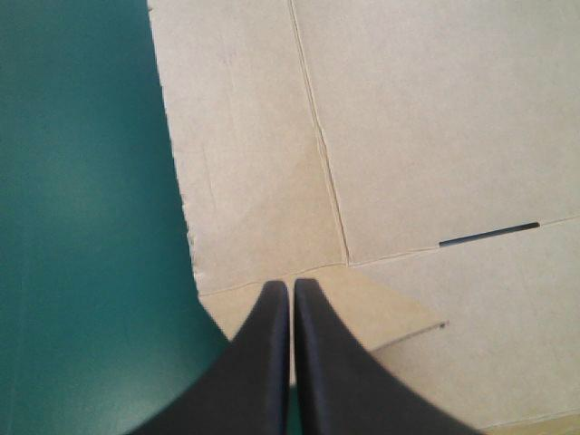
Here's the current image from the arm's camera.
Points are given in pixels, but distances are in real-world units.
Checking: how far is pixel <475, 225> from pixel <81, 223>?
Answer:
0.256 m
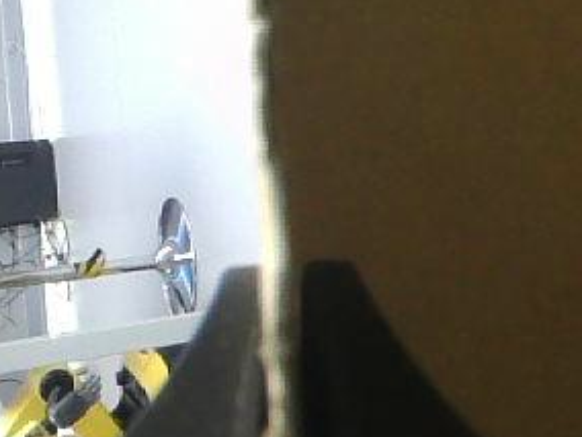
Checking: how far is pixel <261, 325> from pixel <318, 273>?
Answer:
0.014 m
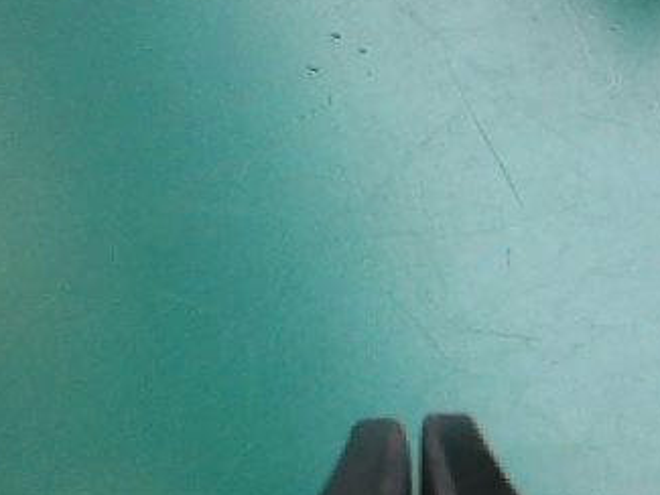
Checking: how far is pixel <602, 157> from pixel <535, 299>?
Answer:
0.049 m
